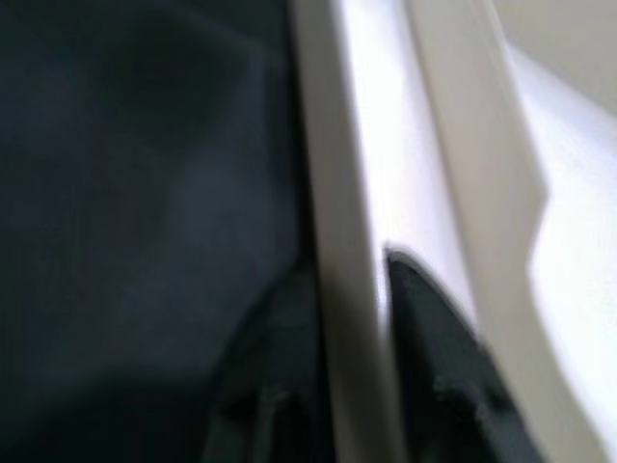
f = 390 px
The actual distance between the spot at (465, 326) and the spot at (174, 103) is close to 0.097 m.
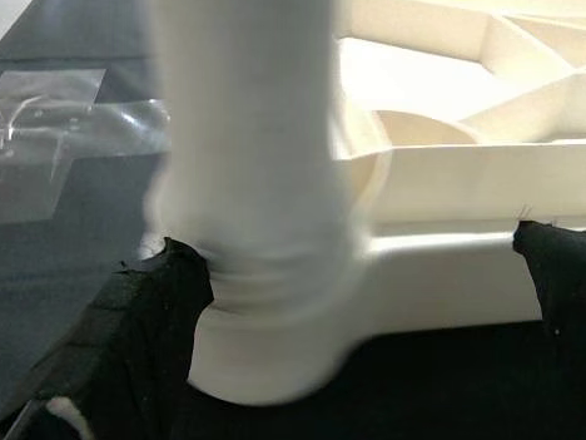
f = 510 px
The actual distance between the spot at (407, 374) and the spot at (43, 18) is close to 0.398 m.
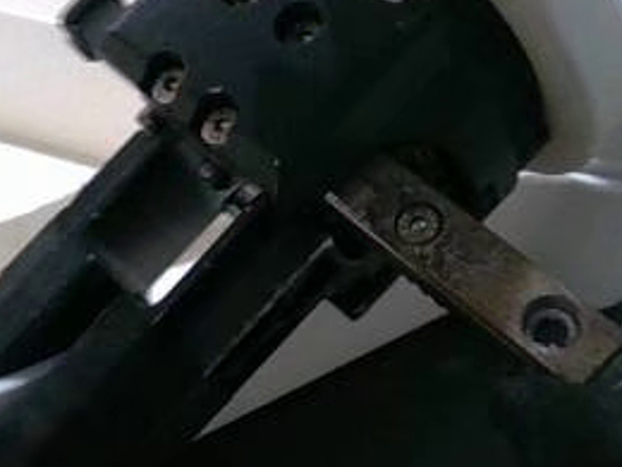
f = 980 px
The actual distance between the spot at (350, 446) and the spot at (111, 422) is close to 0.069 m.
